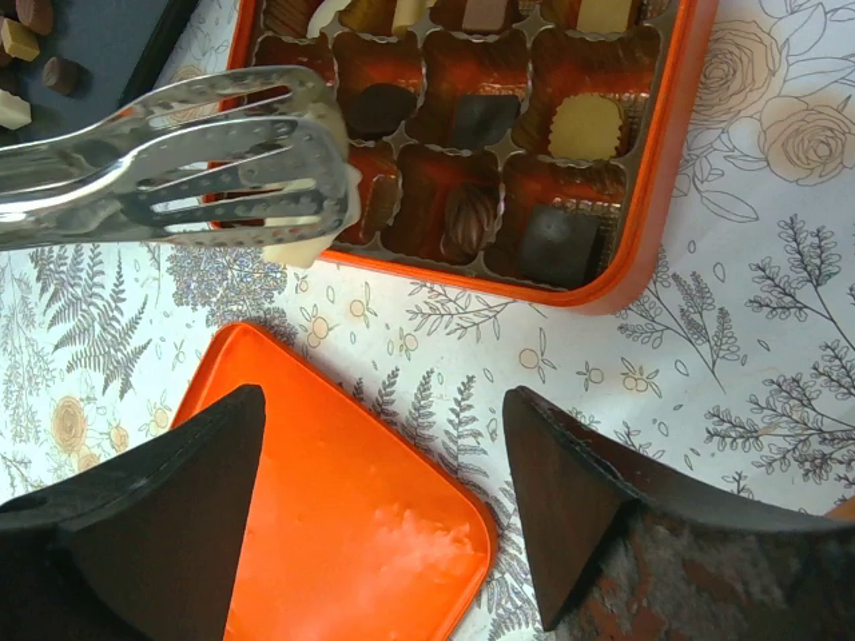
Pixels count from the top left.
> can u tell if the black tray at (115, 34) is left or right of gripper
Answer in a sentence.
To reach the black tray at (115, 34), the hand has to go left.
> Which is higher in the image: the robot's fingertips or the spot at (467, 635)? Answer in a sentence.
In the image, the robot's fingertips appear higher than the spot at (467, 635).
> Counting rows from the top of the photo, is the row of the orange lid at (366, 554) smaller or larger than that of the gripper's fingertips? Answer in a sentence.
The row number is larger for the orange lid at (366, 554).
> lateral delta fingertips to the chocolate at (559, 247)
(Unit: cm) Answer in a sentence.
The arm's lateral step to align the jaws with the chocolate at (559, 247) is 6.5 cm to the right.
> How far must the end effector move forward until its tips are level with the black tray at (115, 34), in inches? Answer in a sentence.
Along the gripper's pointing direction, the black tray at (115, 34) lies ahead of the fingertips by 12.7 in.
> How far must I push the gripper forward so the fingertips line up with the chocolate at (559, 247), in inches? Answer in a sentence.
The gripper's remaining advance to be level with the chocolate at (559, 247) is 3.1 in.
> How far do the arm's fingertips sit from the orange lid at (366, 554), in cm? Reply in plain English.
Straight-line range from the fingertips to the orange lid at (366, 554): 15.3 cm.
